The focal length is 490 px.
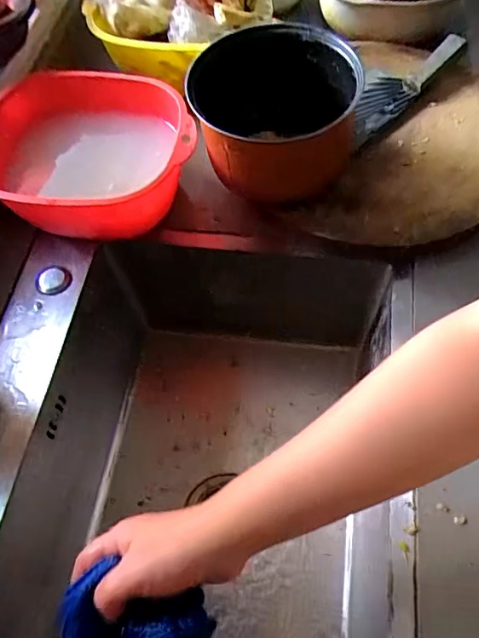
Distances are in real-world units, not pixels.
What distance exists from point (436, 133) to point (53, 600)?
2.344 ft

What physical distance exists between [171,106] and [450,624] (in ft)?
1.963

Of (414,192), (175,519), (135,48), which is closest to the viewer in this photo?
(175,519)

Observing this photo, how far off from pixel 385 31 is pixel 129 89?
1.231ft

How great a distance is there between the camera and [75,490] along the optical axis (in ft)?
2.084

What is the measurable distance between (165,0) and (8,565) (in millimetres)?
681

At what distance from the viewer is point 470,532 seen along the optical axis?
0.410 meters

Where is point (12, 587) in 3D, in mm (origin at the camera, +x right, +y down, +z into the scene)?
(-242, 289, 531)

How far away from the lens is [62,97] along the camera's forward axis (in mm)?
647

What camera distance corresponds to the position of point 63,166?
587mm

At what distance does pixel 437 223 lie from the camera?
55.8 cm

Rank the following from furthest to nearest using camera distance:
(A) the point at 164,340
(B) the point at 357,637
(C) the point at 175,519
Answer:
(A) the point at 164,340 → (B) the point at 357,637 → (C) the point at 175,519

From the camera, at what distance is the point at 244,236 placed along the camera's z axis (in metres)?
0.592

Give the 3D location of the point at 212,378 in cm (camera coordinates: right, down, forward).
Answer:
(-3.7, 8.8, 71.2)

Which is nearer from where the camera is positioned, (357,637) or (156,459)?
(357,637)

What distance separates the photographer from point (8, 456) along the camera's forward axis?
1.653 feet

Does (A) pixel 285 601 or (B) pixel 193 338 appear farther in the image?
(B) pixel 193 338

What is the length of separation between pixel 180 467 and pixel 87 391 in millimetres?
161

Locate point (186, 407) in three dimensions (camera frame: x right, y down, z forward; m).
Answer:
(-0.074, 0.127, 0.700)

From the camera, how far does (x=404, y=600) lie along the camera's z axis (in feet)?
1.264

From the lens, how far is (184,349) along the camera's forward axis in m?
0.719

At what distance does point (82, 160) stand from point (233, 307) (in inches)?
10.45

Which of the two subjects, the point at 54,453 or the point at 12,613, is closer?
the point at 12,613
